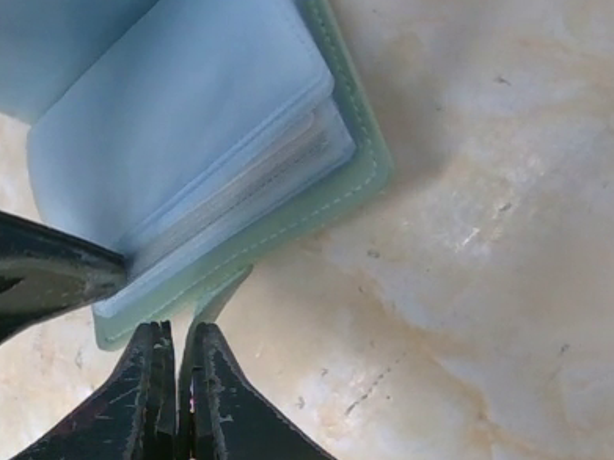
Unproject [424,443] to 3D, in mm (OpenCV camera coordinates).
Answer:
(29, 54, 177)

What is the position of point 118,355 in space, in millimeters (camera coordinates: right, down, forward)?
(-62, 41, 217)

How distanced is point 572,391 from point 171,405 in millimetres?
102

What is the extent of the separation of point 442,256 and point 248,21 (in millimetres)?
74

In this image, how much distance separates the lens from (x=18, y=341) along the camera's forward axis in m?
0.236

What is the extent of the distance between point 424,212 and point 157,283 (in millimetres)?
70

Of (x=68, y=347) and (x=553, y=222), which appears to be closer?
(x=553, y=222)

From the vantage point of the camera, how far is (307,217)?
0.570ft

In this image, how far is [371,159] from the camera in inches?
6.74

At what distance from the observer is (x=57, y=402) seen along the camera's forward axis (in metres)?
0.230

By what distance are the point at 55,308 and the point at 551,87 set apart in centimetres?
12.8

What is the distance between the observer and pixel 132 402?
93 millimetres

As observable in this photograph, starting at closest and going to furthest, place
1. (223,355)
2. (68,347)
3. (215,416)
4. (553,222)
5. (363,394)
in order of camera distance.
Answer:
(215,416), (223,355), (553,222), (363,394), (68,347)

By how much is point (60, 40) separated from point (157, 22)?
0.091 ft

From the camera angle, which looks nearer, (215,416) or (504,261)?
(215,416)

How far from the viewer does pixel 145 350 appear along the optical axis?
4.67 inches

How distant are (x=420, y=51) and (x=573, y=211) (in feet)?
0.168

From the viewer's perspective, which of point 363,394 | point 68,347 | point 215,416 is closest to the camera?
point 215,416

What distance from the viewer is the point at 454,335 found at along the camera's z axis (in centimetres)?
17.2

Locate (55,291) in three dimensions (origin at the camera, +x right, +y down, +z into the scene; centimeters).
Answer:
(-6.1, 1.5, 15.9)

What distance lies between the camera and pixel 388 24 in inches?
6.83

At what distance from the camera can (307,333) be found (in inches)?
7.41

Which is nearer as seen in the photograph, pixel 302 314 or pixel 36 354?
pixel 302 314
